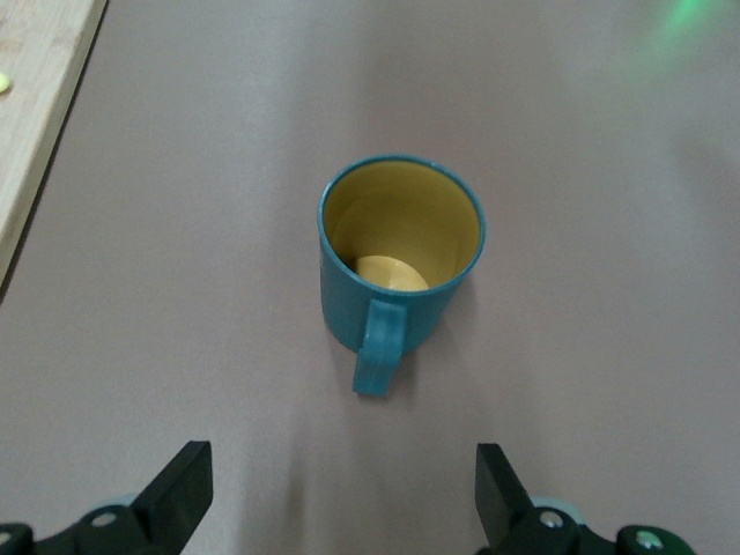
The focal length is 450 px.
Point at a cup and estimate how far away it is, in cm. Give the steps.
Location: (401, 224)
Edges: (332, 332), (439, 165)
Size in pixels = √((439 − 332)² + (332 − 165)²) = 198 px
Actual size ≈ 11.1 cm
Distance = focal length × actual size / size in pixels = 450 × 11.1 / 198 = 25.2 cm
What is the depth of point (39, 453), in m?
0.228
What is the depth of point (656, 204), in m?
0.362
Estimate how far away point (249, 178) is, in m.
0.329
